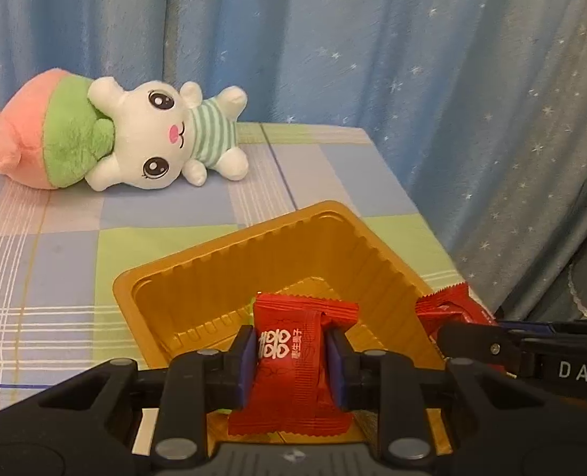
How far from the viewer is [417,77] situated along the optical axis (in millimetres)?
723

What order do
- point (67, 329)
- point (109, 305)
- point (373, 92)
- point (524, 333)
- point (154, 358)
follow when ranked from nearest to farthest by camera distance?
point (524, 333) < point (154, 358) < point (67, 329) < point (109, 305) < point (373, 92)

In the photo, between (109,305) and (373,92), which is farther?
(373,92)

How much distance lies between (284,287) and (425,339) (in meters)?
0.134

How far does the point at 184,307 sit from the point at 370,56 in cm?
50.8

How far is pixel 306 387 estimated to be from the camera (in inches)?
5.48

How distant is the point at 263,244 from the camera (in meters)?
0.326

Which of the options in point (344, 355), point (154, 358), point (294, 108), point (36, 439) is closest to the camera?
point (36, 439)

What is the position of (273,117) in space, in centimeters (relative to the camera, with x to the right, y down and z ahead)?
(-3.5, -20.9, 66.9)

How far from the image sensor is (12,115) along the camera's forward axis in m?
0.333

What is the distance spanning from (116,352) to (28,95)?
0.956 ft

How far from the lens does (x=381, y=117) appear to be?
780 millimetres

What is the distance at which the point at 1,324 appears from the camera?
0.278 m

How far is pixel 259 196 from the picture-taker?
0.467 meters

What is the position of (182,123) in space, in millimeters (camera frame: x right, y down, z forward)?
(-121, -126, 413)

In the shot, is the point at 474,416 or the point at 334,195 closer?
the point at 474,416

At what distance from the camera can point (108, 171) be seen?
40.0 cm

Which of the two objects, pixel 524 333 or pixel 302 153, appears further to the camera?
pixel 302 153

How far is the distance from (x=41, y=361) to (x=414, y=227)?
42.2 cm

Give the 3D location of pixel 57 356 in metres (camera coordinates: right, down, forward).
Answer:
(-0.192, 0.097, 0.274)

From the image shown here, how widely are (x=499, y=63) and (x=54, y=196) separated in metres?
0.777

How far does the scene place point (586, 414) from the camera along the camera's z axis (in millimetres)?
58

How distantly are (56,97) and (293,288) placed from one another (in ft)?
1.045
